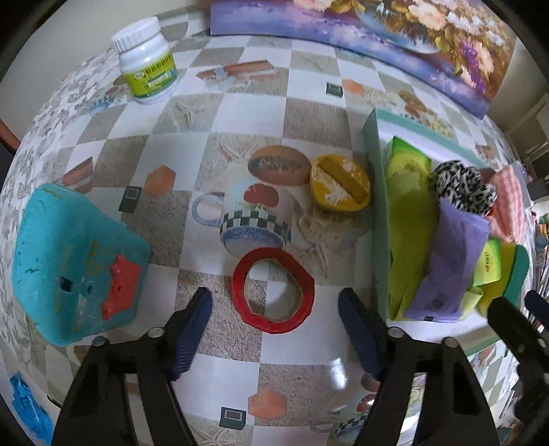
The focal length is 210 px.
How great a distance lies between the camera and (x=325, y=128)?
0.586ft

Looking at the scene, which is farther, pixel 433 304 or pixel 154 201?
pixel 154 201

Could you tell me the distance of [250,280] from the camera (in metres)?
0.14

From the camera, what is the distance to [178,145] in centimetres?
16.5

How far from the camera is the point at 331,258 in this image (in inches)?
5.97

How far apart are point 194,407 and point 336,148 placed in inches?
9.95

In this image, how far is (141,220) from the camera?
148 mm

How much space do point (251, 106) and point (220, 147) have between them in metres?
0.06

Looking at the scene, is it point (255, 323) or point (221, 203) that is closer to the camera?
point (255, 323)

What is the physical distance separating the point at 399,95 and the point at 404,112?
0.04 meters

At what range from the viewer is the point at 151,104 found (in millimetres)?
177

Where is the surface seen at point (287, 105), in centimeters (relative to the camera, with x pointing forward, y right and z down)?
(18.3, 1.4, -13.1)

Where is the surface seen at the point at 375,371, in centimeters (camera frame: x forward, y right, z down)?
(6.0, 3.9, 5.1)

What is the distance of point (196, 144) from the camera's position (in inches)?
6.54

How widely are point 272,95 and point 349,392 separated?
0.942 ft

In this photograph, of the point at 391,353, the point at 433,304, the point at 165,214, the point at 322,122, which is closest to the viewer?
the point at 391,353

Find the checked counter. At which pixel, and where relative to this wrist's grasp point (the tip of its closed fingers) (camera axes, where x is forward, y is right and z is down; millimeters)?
(240, 113), offset (46, -31, -152)

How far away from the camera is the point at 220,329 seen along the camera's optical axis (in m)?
0.14
